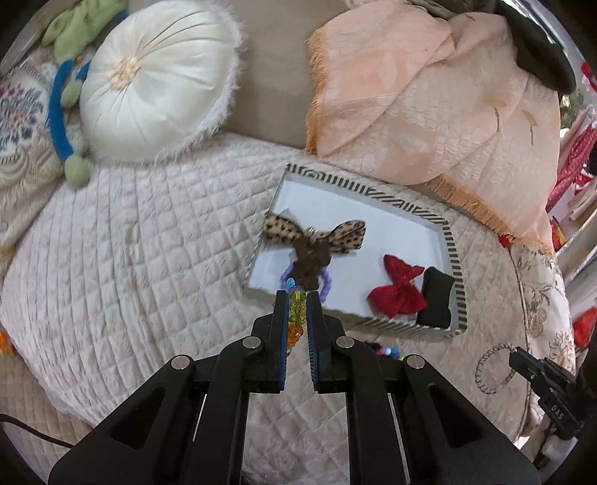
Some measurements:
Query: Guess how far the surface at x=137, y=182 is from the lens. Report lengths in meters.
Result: 0.335 meters.
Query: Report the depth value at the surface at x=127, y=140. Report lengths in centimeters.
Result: 30.5 centimeters.
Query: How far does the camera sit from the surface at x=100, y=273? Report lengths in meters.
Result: 0.235 meters.
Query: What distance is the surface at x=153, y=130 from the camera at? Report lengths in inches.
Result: 12.1 inches.
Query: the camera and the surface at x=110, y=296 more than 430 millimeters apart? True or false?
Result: False.
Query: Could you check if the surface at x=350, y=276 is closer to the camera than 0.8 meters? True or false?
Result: True.
